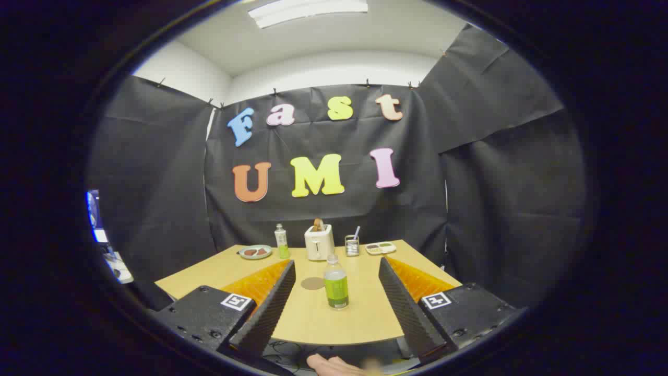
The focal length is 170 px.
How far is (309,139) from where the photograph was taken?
108.8 cm

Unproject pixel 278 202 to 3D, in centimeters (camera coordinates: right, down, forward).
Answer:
(-39.2, 8.5, 104.6)

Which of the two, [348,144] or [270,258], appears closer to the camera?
[270,258]

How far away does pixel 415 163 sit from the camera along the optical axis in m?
1.090

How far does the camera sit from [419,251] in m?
1.027

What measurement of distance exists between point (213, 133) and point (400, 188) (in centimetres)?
156.0

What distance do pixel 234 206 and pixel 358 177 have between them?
0.898m

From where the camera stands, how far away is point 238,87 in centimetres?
114.5

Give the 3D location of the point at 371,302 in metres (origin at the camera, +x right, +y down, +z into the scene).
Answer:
(0.095, 0.367, 0.374)

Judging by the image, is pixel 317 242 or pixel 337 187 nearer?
pixel 317 242

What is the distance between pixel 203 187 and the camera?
3.203ft

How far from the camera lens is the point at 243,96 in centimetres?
113.1

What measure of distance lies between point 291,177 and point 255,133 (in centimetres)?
51.2

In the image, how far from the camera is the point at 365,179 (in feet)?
3.535

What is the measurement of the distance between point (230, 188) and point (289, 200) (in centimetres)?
47.4

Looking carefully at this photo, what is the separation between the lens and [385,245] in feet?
2.810

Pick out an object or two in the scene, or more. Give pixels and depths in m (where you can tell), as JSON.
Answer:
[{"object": "coaster", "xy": [312, 283], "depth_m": 0.515}, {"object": "table", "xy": [313, 318]}, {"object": "bottle", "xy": [336, 282], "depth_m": 0.345}]

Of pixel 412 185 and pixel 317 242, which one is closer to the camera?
pixel 317 242
